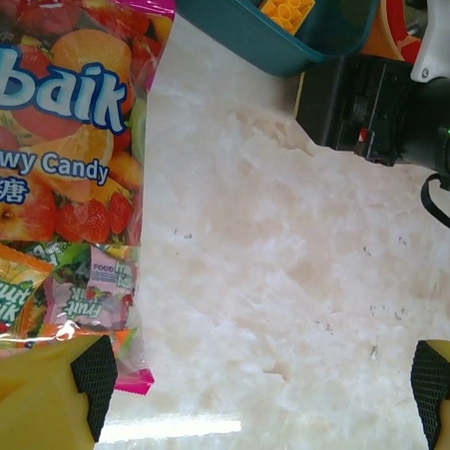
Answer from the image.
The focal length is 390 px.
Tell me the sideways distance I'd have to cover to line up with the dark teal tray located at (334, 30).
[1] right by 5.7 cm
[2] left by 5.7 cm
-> 1
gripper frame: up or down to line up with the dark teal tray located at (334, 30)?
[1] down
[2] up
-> 2
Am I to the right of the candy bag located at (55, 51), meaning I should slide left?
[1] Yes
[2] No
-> 1
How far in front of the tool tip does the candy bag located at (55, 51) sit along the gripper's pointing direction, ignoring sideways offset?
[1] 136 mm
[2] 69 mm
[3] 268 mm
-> 1
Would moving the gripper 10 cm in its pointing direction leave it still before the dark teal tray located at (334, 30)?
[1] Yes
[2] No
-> 1
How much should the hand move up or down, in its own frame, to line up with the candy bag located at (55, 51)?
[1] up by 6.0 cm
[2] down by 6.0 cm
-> 1
